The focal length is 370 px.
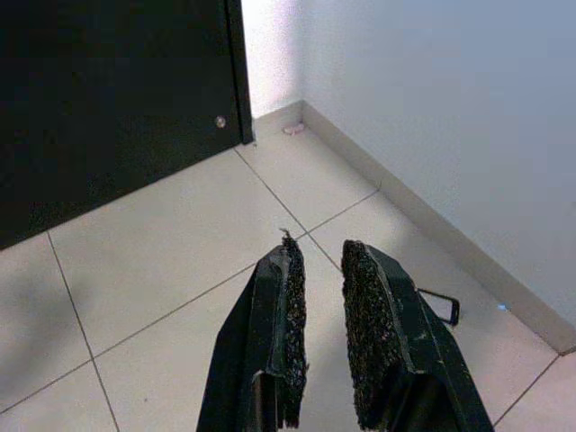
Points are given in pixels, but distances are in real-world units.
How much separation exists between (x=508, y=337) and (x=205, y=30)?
3.407ft

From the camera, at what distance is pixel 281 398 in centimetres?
7.0

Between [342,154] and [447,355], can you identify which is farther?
[342,154]

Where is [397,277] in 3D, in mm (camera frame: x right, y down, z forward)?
(25, 15, 85)

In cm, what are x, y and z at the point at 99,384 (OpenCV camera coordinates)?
(-41.7, 38.1, 79.2)

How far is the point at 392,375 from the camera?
6.9cm

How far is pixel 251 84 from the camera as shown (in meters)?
1.080

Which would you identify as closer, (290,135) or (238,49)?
(238,49)

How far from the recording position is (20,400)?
0.773m

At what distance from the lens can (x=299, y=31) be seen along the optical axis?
1.043m

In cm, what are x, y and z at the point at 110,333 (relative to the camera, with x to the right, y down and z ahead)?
(-42.3, 28.8, 85.2)

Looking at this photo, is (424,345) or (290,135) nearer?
(424,345)

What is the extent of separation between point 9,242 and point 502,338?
127.3 cm

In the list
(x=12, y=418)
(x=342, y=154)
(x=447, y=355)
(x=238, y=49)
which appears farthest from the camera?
(x=342, y=154)

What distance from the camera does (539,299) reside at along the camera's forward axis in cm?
81.5

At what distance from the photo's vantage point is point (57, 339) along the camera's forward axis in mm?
842

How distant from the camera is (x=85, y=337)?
846 mm

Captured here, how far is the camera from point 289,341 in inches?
2.91

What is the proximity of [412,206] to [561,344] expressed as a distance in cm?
46.0

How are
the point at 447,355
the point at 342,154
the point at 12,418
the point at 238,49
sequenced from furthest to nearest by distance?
the point at 342,154
the point at 238,49
the point at 12,418
the point at 447,355

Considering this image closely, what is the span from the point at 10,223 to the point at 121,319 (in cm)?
39.3

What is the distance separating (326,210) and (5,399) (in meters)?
0.872

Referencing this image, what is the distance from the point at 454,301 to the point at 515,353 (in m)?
0.166
